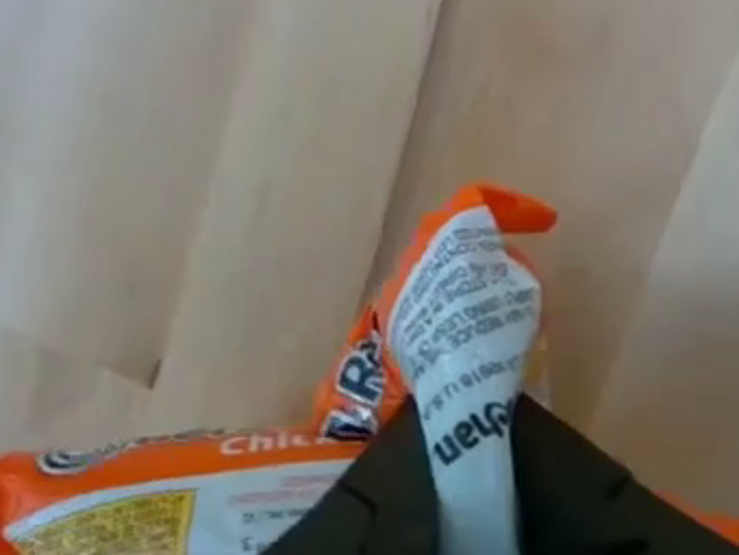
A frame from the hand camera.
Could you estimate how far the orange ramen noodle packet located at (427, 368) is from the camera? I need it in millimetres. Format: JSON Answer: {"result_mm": 88}
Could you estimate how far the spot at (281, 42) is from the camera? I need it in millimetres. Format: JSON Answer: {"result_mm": 138}
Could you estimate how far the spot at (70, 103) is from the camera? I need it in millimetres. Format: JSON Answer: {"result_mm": 148}
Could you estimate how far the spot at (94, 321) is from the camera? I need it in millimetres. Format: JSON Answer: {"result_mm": 152}
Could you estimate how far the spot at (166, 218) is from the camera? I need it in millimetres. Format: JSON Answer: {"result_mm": 146}
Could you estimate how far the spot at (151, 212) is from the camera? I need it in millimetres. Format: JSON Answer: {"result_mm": 147}
